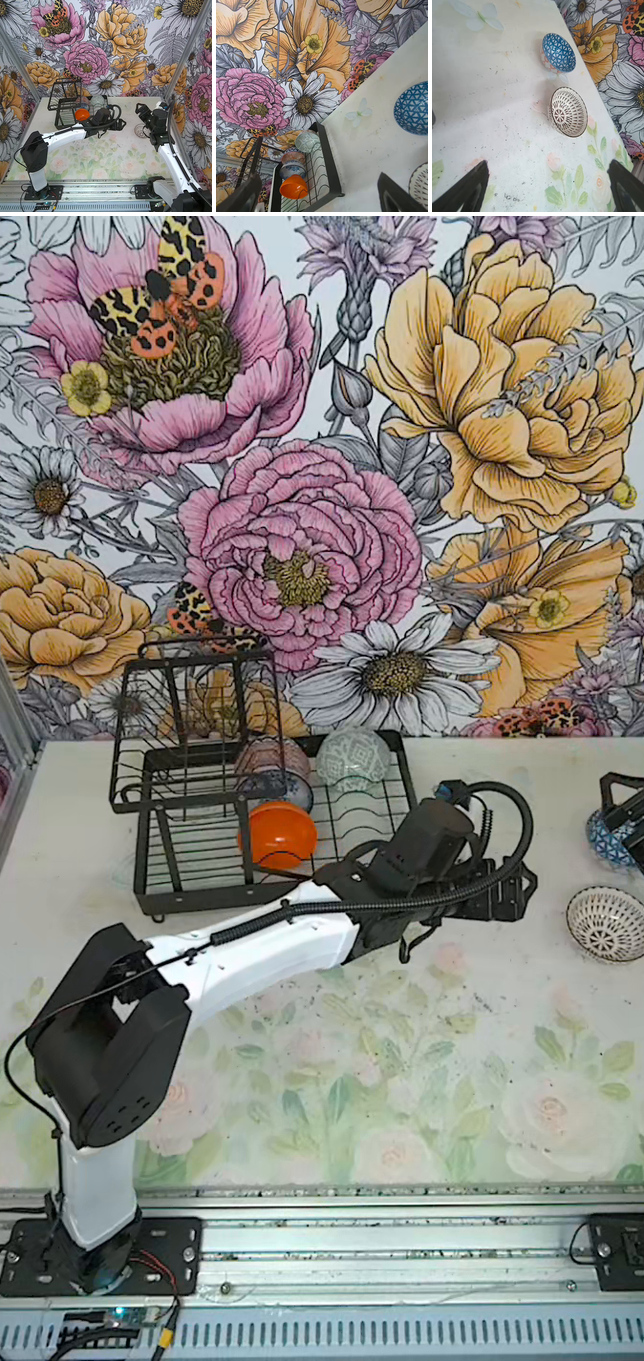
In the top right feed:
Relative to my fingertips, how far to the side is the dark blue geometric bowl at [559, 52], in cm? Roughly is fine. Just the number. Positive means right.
3
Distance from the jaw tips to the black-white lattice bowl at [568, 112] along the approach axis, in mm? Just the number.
231
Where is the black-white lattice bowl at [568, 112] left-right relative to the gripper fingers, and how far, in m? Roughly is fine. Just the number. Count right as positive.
0.05
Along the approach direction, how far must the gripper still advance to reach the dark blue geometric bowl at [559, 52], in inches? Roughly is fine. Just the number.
14
